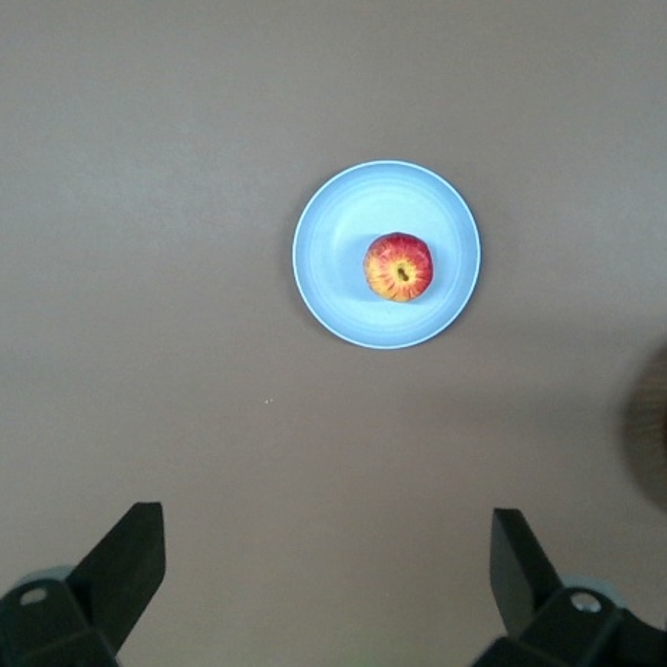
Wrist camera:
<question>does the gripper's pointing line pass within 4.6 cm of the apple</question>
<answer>No.</answer>
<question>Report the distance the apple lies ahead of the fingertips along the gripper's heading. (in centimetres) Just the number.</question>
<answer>39.8</answer>
